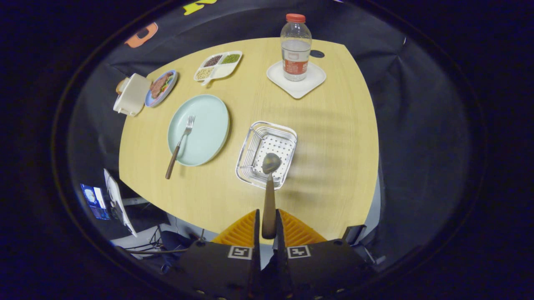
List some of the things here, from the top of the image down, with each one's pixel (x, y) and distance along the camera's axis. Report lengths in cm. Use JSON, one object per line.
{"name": "white divided tray", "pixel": [220, 70], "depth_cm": 32.5}
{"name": "white square plate", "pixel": [315, 76], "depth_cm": 28.8}
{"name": "light green plate", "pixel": [208, 135], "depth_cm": 30.4}
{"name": "white divided tray", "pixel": [263, 138], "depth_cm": 28.2}

